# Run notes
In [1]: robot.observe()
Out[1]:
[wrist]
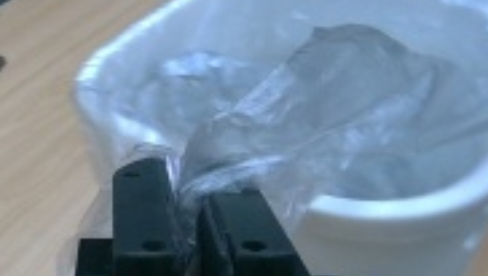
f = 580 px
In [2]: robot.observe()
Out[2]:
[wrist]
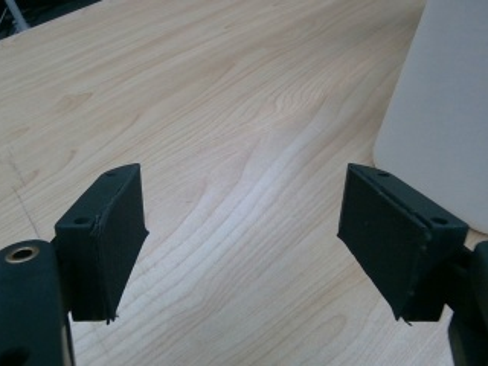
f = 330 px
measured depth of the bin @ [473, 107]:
18 centimeters
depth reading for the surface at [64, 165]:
26 centimeters
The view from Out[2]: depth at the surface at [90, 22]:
40 centimeters
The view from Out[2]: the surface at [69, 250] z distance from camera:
7 centimeters
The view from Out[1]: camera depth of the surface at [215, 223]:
9 centimeters
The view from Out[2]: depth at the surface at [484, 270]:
7 centimeters
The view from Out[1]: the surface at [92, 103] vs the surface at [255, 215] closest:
the surface at [255, 215]
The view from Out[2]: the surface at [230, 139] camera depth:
27 centimeters
